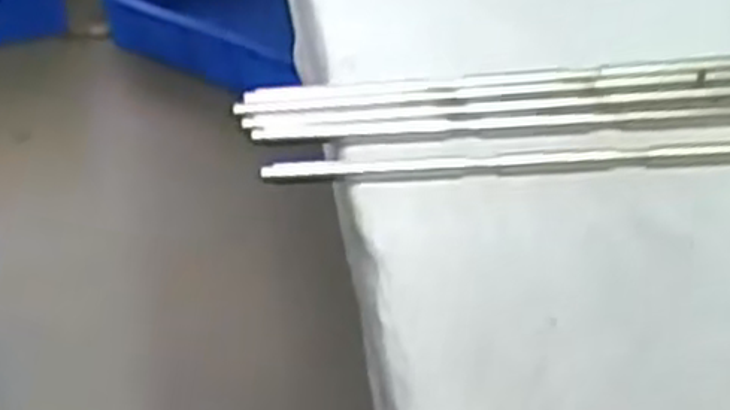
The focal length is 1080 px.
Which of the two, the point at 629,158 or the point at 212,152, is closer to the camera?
the point at 629,158

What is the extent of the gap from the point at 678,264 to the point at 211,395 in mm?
1109

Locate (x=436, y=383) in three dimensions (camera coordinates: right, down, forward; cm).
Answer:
(2.3, 5.8, 35.0)

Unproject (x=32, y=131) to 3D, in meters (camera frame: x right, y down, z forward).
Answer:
(-0.444, -0.097, 1.432)

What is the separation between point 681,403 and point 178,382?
1145mm

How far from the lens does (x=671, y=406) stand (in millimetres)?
340

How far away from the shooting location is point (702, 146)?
43.8cm

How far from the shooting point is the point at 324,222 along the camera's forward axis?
135.3 centimetres

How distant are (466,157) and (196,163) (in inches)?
41.30

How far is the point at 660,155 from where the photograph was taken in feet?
1.42

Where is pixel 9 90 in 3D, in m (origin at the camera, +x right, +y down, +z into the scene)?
(-0.518, -0.167, 1.567)

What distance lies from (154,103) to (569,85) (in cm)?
119.0

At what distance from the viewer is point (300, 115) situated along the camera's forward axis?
1.459 ft

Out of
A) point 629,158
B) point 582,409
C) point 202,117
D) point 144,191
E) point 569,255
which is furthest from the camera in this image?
point 202,117

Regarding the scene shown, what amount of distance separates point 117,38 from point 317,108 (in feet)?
3.99

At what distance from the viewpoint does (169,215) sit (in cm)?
139.2

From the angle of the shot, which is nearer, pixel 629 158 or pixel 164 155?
pixel 629 158

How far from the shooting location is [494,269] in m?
0.38

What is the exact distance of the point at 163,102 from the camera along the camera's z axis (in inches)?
62.03

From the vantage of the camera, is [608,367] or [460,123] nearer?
[608,367]

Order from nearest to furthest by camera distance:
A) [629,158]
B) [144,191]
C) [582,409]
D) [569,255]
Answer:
[582,409] < [569,255] < [629,158] < [144,191]

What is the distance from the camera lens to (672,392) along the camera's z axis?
34.5 cm

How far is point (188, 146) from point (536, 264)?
113.0 centimetres
